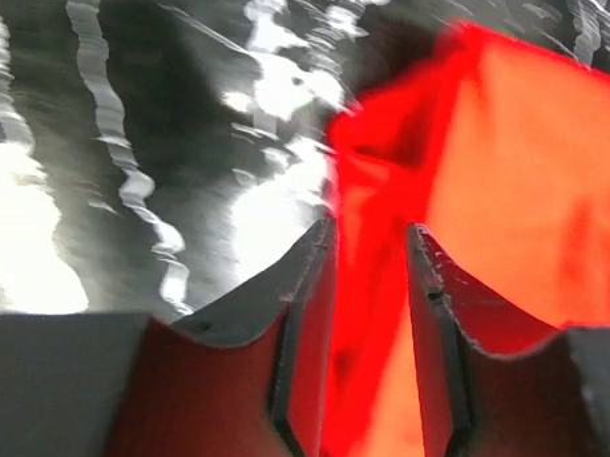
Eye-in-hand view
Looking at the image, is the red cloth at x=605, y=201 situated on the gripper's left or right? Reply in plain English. Relative to my fingers, the red cloth at x=605, y=201 is on my right.
